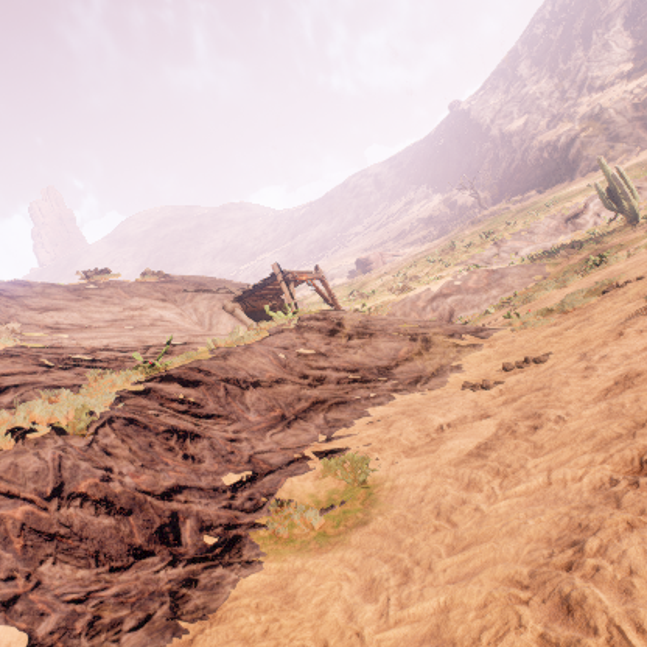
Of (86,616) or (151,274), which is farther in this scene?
(151,274)

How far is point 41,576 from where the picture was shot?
12.7ft

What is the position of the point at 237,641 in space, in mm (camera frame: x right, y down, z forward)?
(-584, 2060, 3421)

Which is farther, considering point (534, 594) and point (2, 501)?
point (2, 501)

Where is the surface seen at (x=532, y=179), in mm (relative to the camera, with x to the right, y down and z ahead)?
(26788, -18907, 66210)

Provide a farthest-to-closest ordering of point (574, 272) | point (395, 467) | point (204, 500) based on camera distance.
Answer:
point (574, 272) > point (395, 467) > point (204, 500)

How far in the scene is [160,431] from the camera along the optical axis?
19.4 ft

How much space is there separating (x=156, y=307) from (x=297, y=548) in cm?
1322

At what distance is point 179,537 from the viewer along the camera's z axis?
464 centimetres

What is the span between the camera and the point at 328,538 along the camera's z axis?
4448 millimetres

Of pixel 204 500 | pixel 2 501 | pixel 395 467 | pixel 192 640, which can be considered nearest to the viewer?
pixel 192 640

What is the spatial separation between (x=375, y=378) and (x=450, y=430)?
9.42 ft

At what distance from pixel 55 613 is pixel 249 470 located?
2.43m

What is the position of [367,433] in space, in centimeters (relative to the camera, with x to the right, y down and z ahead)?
(52, 135, 650)

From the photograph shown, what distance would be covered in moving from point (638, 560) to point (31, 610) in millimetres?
3842

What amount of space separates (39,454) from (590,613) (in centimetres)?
449

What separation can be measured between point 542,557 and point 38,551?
3718 mm

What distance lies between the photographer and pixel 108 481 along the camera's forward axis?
4.79 meters

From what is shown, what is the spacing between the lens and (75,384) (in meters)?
8.29

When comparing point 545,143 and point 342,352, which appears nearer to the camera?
point 342,352

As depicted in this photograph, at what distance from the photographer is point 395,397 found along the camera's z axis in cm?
804

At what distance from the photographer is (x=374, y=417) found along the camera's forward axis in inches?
279

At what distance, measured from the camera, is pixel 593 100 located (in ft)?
219
